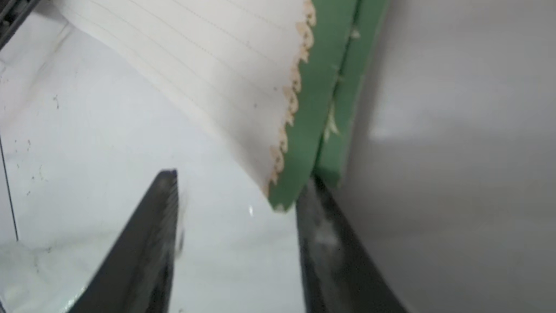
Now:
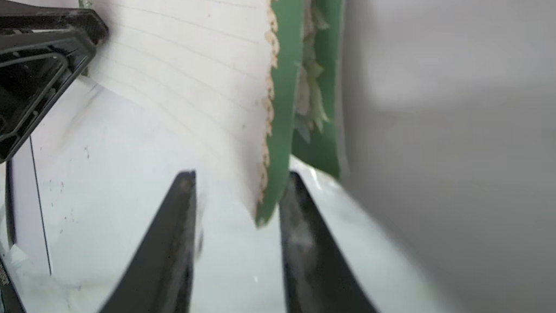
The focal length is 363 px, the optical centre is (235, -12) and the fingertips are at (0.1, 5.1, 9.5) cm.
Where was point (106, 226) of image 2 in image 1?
[79, 179]
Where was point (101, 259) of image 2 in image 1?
[73, 216]
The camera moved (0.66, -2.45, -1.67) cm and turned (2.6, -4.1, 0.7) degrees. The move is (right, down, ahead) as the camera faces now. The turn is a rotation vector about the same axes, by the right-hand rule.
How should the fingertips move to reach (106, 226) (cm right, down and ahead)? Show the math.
Same point in image 1: (79, 179)
Lens distortion: small, but non-square pixels can throw off triangulation
Depth by eye ≈ 21.6 cm
Right of the camera ≈ -7.6 cm
Down from the camera ≈ 13.2 cm
From the fingertips = (right, down, depth) - fingertips = (-7.6, 13.2, 21.6) - (0.1, 5.1, 9.5) = (-7.7, 8.1, 12.1) cm
Between the fingers? no
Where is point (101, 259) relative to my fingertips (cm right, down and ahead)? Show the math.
Same point in image 1: (73, 216)
Lens distortion: small, but non-square pixels can throw off triangulation
Depth by eye ≈ 22.7 cm
Right of the camera ≈ -8.4 cm
Down from the camera ≈ 15.8 cm
From the fingertips = (right, down, depth) - fingertips = (-8.4, 15.8, 22.7) - (0.1, 5.1, 9.5) = (-8.5, 10.7, 13.2) cm
Between the fingers? no
